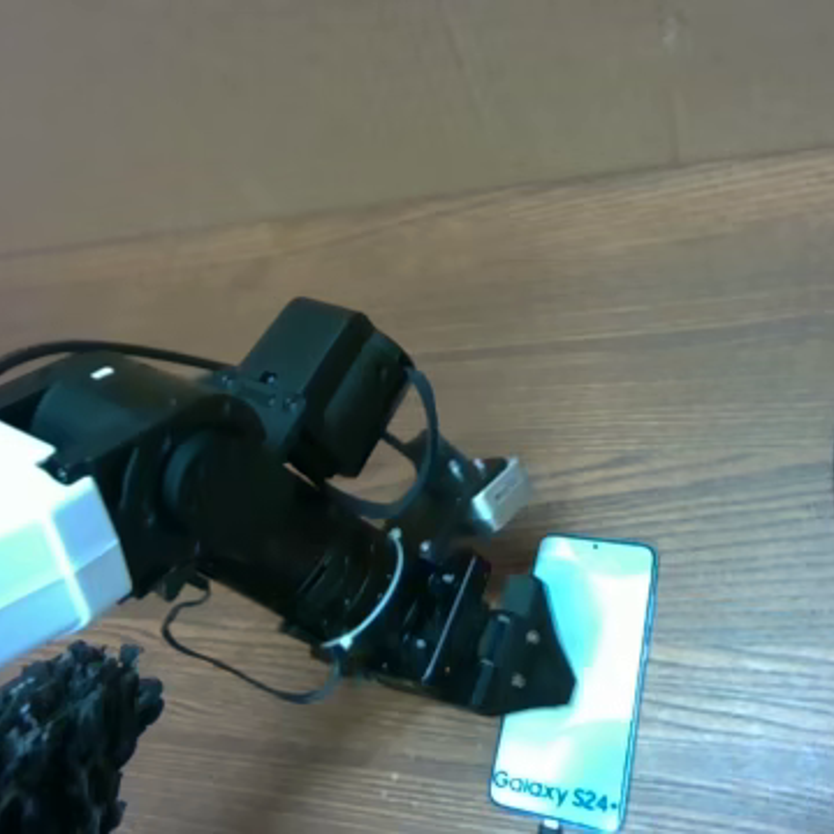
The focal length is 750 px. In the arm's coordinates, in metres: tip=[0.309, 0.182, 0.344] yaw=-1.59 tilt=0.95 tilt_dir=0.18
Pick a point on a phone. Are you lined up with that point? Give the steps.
Phone: pixel (564, 756)
Where the gripper would land if lowered straight down: (681, 788)
Gap right in the picture ≈ -0.061 m
Gap up in the picture ≈ 0.017 m
Picture right, in the arm's axes = (cos(yaw), sin(yaw)) = (cos(-1.59), sin(-1.59)) = (-0.019, -1.000)
Picture up, in the arm's axes = (-sin(yaw), cos(yaw)) = (1.000, -0.019)
Move = gap right × picture right + gap up × picture up = -0.061 × (-0.019, -1.000) + 0.017 × (1.000, -0.019) = (0.018, 0.061) m
New position = tip + move = (0.309, 0.182) + (0.018, 0.061) = (0.327, 0.243) m
Length of the move = √(0.018² + 0.061²) = 0.064 m
Lined up (within 0.02 m)? 0.064 ≥ 0.02, so no
